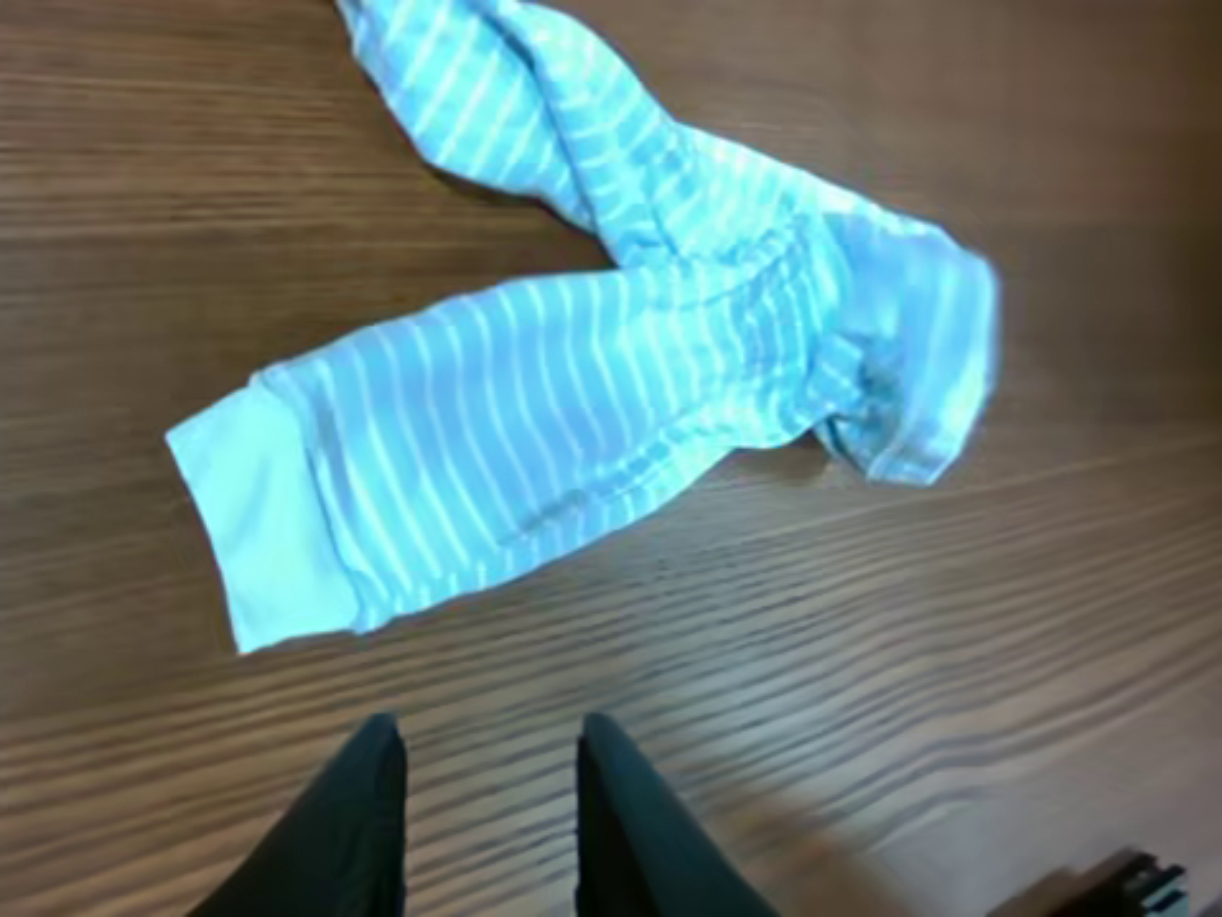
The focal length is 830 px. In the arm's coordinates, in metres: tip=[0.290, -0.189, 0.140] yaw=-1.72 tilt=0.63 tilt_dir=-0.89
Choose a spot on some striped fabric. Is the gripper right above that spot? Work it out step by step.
Striped fabric: at (441, 449)
Where the gripper would land: (257, 580)
Error right in the picture ~ 0.052 m
Error up in the picture ~ 0.036 m
Picture right, in the arm's axes = (cos(yaw), sin(yaw)) = (cos(-1.72), sin(-1.72)) = (-0.149, -0.989)
Picture up, in the arm's axes = (-sin(yaw), cos(yaw)) = (0.989, -0.149)
Move = error right * picture right + error up * picture up = 0.052 * (-0.149, -0.989) + 0.036 * (0.989, -0.149) = (0.028, -0.057) m
Goal = tip + move = (0.290, -0.189) + (0.028, -0.057) = (0.318, -0.246) m
Length of the move = sqrt(0.028**2 + (-0.057)**2) = 0.064 m
Lined up (within 0.02 m)? 0.064 >= 0.02, so no
